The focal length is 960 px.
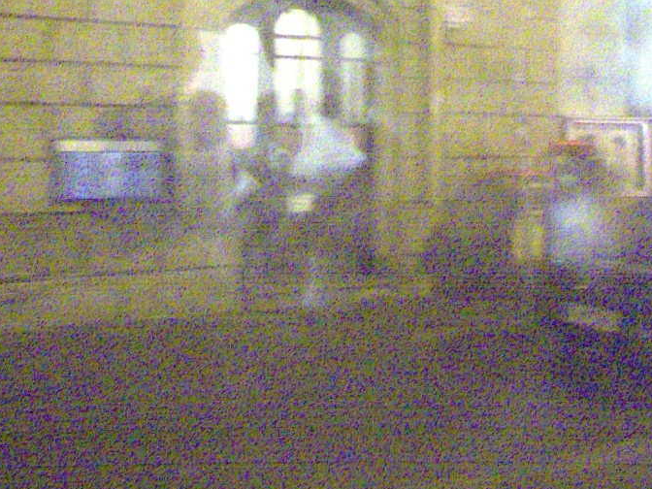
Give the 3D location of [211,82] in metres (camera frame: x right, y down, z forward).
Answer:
(-0.95, -1.30, 7.99)

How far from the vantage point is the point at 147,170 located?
25.0ft

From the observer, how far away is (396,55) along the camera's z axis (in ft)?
28.6

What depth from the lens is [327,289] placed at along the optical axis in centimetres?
834

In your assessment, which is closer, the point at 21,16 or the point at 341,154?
the point at 21,16

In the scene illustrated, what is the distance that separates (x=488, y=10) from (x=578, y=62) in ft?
10.5

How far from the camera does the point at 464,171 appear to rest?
8.97 metres

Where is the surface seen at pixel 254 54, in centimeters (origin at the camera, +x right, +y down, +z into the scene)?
(-62, -161, 838)

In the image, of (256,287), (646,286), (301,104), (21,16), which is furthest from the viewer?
(301,104)

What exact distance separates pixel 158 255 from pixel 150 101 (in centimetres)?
117

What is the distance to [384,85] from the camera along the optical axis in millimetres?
8767

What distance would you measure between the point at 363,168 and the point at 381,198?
37 centimetres

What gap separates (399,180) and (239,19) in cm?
205

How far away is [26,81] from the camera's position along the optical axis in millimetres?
7191

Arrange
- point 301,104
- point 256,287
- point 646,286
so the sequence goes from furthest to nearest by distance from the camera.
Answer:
point 301,104 → point 256,287 → point 646,286

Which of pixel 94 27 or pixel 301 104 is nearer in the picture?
pixel 94 27

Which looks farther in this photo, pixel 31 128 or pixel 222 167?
pixel 222 167

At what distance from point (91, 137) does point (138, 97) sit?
472mm

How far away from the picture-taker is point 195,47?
7.83m

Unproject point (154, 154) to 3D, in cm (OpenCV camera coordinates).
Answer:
(-135, -69, 764)

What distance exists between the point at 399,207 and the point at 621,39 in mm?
3436

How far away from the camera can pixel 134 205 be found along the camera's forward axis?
7.64 metres

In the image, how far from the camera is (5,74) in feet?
23.4
